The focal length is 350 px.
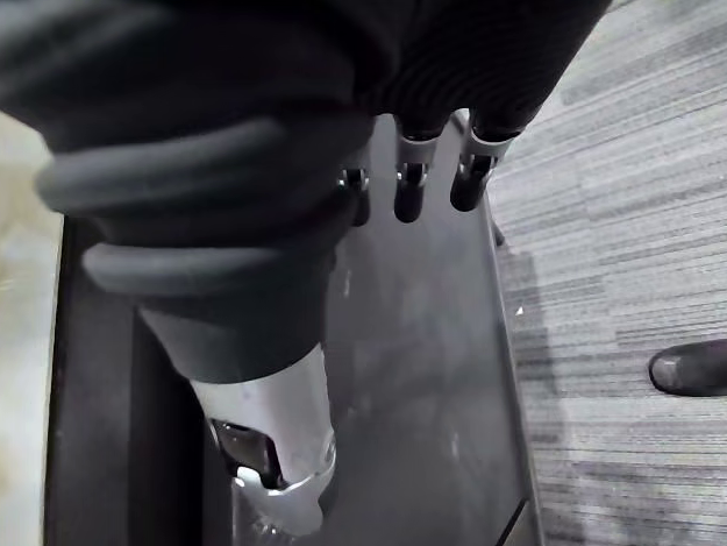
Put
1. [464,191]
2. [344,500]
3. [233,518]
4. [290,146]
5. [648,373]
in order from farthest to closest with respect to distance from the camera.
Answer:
[648,373]
[464,191]
[344,500]
[233,518]
[290,146]

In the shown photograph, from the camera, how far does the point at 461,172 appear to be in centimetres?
15.6

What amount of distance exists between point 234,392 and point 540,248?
67.8 centimetres

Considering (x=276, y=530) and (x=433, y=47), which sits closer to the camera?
(x=433, y=47)

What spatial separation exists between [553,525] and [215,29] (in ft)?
2.439

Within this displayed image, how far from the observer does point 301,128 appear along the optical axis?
4.7cm

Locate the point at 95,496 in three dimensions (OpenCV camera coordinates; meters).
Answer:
(-0.052, 0.044, 0.066)

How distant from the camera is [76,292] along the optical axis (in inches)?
2.63

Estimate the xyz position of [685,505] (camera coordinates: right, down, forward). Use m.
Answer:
(0.445, 0.321, 0.470)

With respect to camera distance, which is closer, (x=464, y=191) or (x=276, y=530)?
(x=276, y=530)

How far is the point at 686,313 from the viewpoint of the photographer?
512mm

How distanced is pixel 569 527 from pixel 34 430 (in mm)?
716

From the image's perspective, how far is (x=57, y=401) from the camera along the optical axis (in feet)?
0.210

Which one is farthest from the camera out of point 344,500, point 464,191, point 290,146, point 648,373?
point 648,373

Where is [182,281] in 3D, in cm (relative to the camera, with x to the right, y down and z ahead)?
(-2.6, 0.1, 5.0)

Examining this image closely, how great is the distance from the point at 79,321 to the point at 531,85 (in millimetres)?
104

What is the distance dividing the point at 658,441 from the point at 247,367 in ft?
2.185

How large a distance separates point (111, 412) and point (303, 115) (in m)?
0.069

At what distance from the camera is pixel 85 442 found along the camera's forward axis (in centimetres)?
6.5

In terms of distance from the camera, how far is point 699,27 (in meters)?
0.568

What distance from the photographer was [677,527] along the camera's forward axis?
0.469 metres

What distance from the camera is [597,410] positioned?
0.549 m
